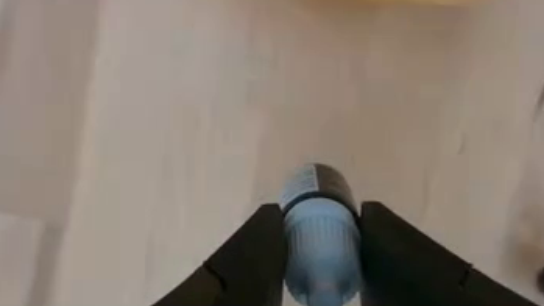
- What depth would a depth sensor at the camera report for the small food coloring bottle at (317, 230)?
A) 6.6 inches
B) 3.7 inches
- B
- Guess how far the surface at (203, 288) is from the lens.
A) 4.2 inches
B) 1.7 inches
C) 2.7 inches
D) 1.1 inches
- C
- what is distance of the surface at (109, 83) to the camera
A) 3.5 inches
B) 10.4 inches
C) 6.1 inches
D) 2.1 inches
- B
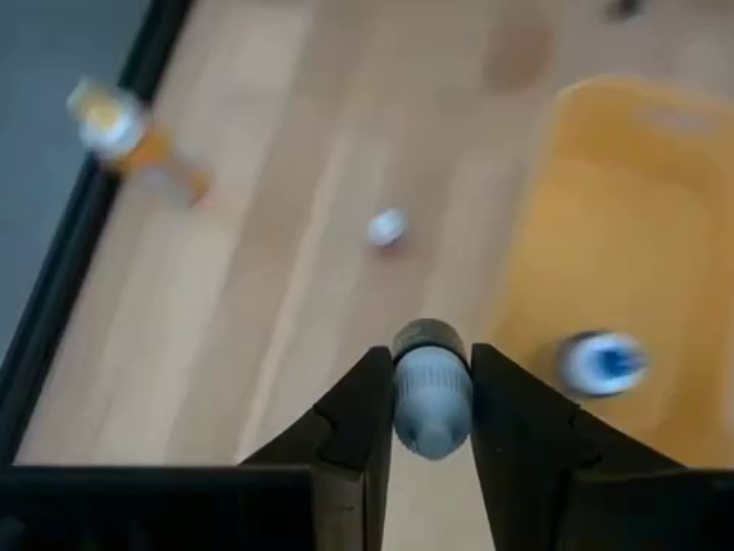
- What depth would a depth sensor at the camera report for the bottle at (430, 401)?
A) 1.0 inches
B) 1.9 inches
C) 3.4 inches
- C
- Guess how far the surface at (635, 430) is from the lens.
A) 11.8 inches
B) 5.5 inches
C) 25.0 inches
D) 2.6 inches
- A
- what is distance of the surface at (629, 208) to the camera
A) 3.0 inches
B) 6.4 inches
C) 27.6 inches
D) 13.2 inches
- D
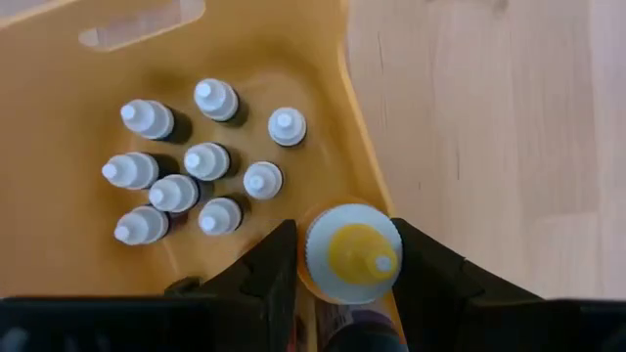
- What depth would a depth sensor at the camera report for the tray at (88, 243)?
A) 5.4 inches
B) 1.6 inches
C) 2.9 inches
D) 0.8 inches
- A
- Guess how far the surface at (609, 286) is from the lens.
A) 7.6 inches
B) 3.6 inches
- A
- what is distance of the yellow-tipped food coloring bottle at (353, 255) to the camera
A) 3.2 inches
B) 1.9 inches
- A
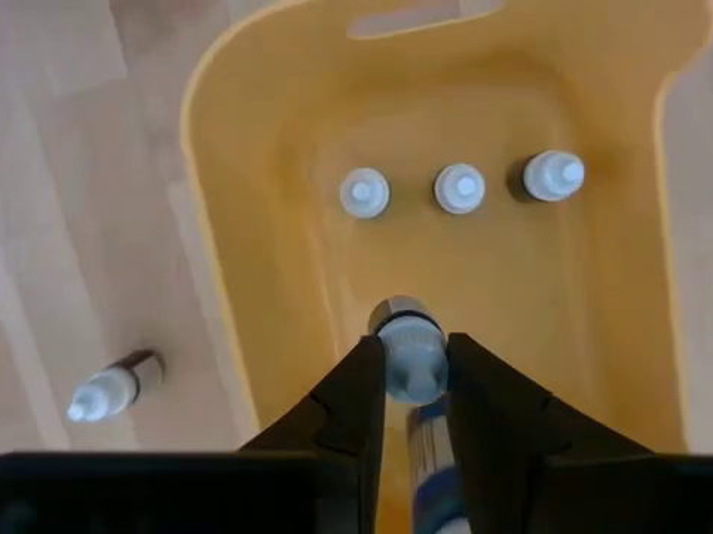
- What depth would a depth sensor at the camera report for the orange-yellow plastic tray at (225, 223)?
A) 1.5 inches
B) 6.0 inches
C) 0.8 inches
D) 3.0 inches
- B
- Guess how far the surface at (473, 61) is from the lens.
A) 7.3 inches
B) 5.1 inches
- A
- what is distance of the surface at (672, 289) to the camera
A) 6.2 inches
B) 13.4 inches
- A
